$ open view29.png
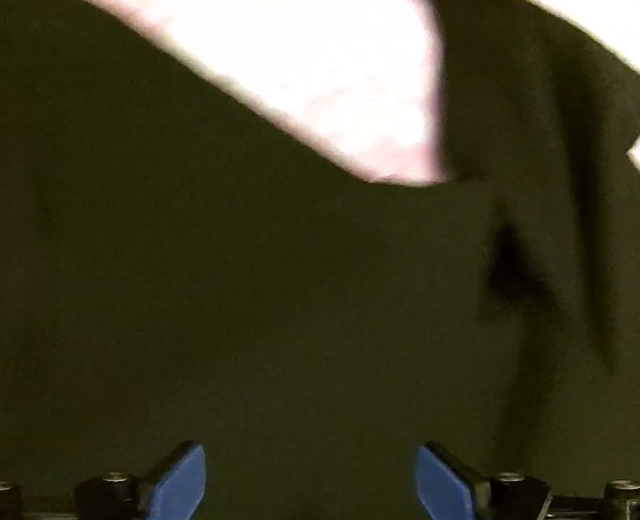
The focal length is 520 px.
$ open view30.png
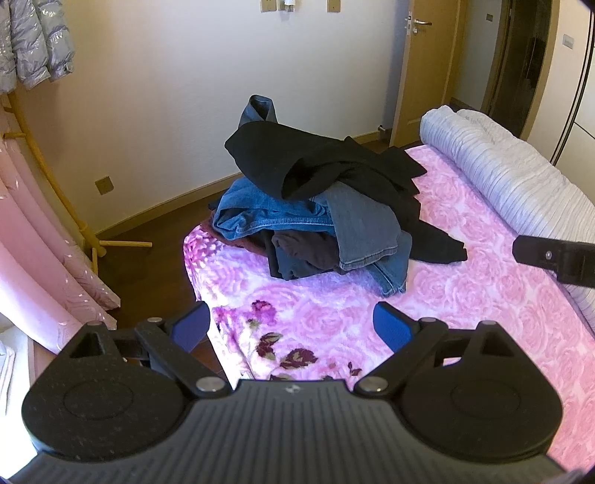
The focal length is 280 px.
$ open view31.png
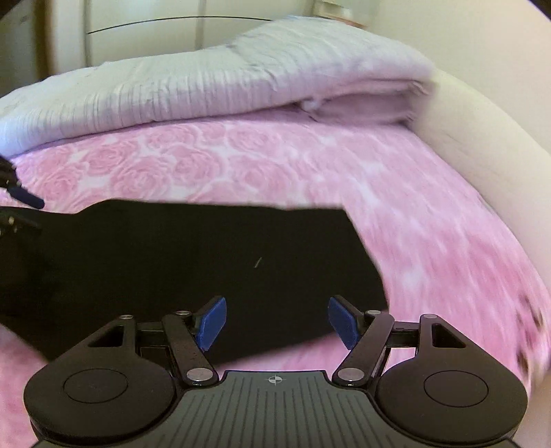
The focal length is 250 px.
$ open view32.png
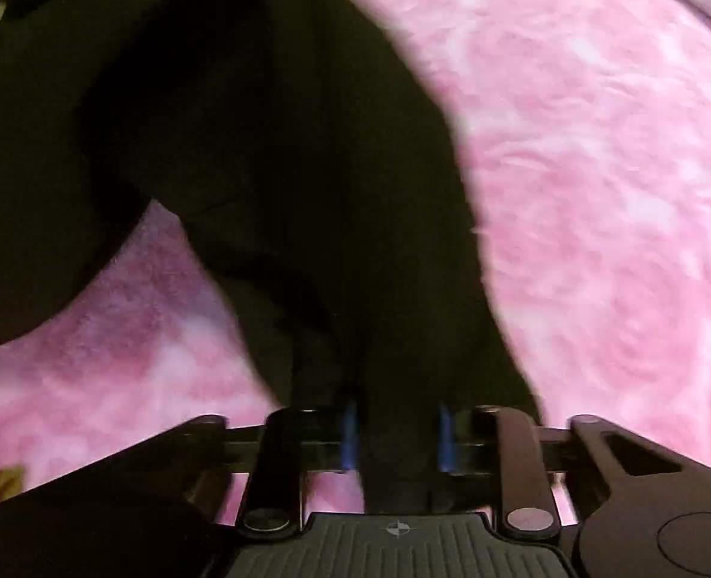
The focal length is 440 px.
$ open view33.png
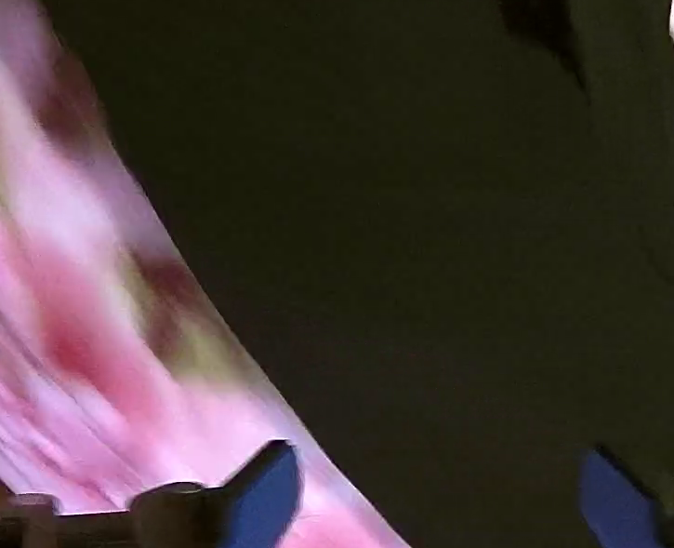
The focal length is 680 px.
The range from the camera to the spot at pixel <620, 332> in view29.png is 0.271m.
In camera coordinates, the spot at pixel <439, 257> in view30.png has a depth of 0.465m.
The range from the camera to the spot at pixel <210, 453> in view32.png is 0.081m.
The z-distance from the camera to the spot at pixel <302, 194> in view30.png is 0.343m.
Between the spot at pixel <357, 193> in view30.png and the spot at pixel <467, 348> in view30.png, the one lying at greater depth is the spot at pixel <357, 193> in view30.png.
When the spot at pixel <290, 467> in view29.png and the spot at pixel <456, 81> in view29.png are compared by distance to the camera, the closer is the spot at pixel <290, 467> in view29.png.
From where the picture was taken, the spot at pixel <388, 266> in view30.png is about 0.436m away.
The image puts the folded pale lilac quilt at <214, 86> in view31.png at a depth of 0.521m.
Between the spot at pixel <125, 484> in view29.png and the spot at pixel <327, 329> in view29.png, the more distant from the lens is the spot at pixel <327, 329> in view29.png.
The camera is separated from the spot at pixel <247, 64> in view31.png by 0.550m.
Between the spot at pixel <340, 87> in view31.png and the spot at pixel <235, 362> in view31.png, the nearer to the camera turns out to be the spot at pixel <235, 362> in view31.png.
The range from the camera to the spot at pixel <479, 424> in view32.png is 0.097m.
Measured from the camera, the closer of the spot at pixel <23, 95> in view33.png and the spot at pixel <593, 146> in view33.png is the spot at pixel <23, 95> in view33.png.
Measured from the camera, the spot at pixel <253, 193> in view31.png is 0.407m away.
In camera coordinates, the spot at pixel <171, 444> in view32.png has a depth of 0.081m.
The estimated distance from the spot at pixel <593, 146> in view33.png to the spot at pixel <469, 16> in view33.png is 0.099m.
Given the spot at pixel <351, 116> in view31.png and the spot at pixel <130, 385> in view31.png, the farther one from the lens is the spot at pixel <351, 116> in view31.png.
